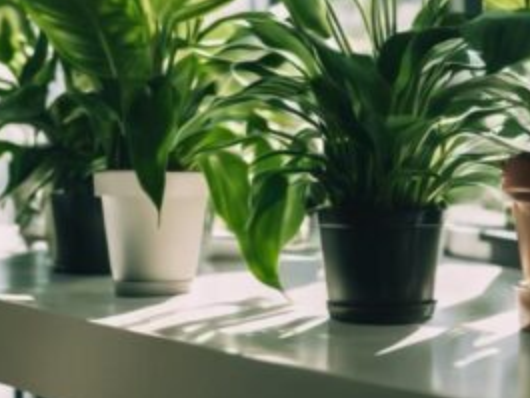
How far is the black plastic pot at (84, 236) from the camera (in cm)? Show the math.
Edge pixels: (79, 185), (86, 276)
True size ≈ 11.9 cm
Size in pixels = √((86 - 79)² + (276 - 185)²) = 91 px
Focal length ≈ 1380 px
Distance from the camera = focal length × true size / size in pixels = 1380 × 11.9 / 91 = 180.5 cm
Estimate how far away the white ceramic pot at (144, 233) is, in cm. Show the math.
Edge pixels: (132, 170), (132, 295)
True size ≈ 14.2 cm
Size in pixels = 295 - 170 = 125 px
Distance from the camera = focal length × true size / size in pixels = 1380 × 14.2 / 125 = 156.8 cm
